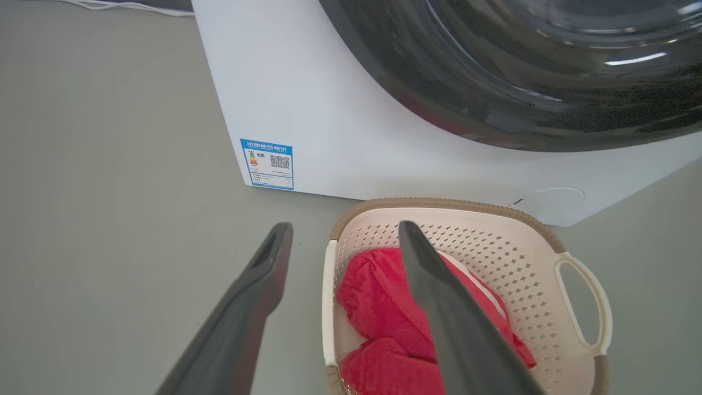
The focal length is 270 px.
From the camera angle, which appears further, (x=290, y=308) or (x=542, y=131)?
(x=290, y=308)

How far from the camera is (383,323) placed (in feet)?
1.125

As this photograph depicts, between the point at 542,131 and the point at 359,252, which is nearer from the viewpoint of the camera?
the point at 542,131

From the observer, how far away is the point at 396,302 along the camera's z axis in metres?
0.343

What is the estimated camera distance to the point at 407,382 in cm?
29.8

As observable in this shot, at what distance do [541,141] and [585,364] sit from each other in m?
0.247

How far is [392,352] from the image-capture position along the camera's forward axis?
1.041 ft

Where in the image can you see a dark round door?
(521, 72)

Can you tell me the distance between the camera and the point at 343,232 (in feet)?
1.049

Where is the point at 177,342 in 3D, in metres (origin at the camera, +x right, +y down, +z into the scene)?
(-0.234, 0.210, 0.363)

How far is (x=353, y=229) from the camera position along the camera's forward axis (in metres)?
0.346

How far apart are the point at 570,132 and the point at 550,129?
0.067ft

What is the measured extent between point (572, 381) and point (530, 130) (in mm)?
281

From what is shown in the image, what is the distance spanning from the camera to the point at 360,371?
309 millimetres

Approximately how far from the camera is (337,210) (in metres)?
0.492

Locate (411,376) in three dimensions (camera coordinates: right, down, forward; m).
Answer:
(0.071, 0.211, 0.301)

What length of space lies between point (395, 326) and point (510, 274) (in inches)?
7.48
